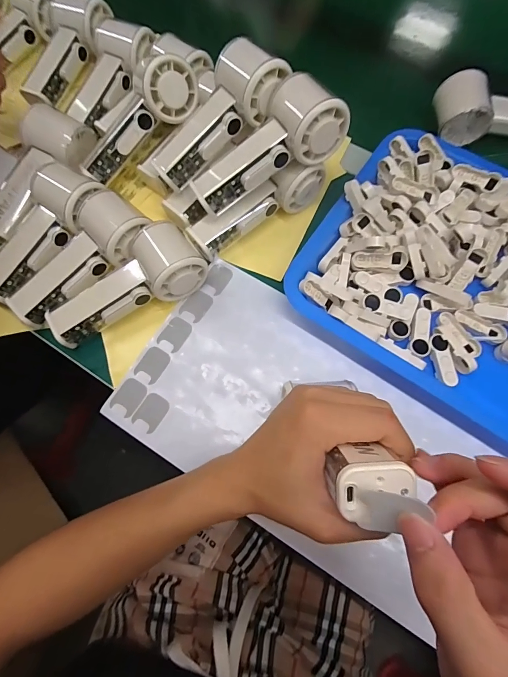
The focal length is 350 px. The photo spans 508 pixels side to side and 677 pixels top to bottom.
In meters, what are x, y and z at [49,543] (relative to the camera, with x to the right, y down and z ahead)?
(-0.142, 0.142, 0.245)

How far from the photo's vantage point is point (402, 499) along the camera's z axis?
0.16m

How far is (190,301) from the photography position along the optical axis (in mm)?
362

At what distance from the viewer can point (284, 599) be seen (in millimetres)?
439

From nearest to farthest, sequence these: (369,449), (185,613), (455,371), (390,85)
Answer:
1. (369,449)
2. (455,371)
3. (185,613)
4. (390,85)

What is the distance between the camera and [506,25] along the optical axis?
2.249ft

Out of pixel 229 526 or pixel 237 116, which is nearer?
pixel 237 116

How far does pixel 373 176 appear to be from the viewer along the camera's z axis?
15.10 inches

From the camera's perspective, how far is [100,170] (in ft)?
1.26

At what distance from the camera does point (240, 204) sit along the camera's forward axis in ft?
1.19

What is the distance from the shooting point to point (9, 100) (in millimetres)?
444

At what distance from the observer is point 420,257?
0.35 m

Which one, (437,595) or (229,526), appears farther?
(229,526)

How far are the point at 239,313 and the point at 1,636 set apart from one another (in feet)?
0.96

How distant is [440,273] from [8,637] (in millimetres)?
437

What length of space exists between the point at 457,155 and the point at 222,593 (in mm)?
557

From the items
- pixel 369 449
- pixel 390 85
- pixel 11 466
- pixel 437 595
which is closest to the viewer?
pixel 437 595

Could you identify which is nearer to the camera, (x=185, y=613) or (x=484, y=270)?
(x=484, y=270)

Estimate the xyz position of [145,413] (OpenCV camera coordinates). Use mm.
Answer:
(-101, 70, 327)

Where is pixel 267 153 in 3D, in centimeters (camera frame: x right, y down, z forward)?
(1.3, -16.9, 32.4)

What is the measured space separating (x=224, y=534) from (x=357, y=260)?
369mm

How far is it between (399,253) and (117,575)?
0.35 meters

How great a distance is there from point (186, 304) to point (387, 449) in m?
0.24
